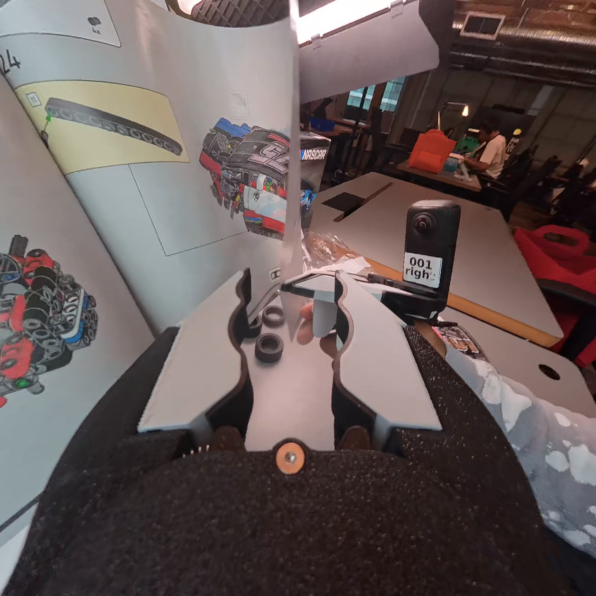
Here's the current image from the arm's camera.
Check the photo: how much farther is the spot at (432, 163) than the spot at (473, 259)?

About 154.0 cm.

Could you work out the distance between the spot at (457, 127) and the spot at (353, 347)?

That's roughly 635.7 cm.

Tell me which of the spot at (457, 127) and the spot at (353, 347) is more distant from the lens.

The spot at (457, 127) is farther.

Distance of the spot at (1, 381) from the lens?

It's about 8.9 cm away.

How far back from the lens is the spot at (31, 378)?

9.5 cm, roughly.

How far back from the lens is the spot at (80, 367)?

The depth is 10.5 cm.

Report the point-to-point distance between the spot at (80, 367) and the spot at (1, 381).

About 2.2 cm, straight-line.

